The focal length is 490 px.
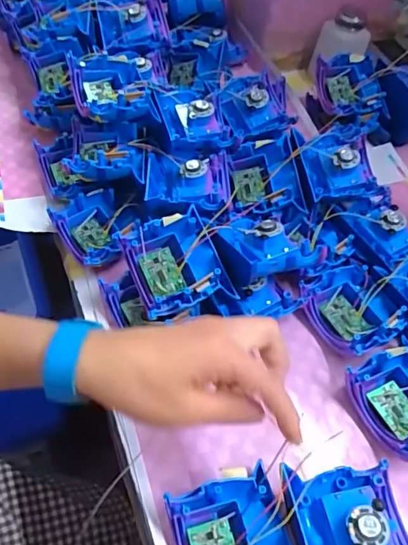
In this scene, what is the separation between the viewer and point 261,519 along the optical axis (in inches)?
13.52

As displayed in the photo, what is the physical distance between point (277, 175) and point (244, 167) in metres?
0.038

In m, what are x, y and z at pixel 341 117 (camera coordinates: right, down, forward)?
(0.167, -0.191, 0.607)

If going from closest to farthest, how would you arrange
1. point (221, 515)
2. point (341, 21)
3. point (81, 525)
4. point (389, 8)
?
1. point (221, 515)
2. point (81, 525)
3. point (341, 21)
4. point (389, 8)

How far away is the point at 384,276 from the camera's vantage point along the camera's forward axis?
0.473m

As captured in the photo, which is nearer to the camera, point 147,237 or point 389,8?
point 147,237

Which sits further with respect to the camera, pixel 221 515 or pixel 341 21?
pixel 341 21

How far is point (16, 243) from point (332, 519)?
0.859m

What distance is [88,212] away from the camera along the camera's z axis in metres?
0.492

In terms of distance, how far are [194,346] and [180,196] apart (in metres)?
0.230

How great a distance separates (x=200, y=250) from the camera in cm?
43.5

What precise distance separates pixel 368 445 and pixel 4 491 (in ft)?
1.258

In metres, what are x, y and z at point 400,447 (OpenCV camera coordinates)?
(0.150, 0.134, 0.390)

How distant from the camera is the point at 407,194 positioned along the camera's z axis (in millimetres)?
591

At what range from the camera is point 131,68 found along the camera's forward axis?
0.511 meters

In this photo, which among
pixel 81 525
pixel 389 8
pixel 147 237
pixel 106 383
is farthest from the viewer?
pixel 389 8

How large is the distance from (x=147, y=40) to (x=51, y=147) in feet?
0.580

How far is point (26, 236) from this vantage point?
1010mm

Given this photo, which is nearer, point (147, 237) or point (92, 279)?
point (147, 237)

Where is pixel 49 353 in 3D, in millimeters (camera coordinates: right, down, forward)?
(-93, 48, 287)

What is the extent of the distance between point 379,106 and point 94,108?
35.6 cm

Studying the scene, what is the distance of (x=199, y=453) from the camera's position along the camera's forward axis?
393 mm

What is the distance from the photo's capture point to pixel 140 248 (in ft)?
1.401
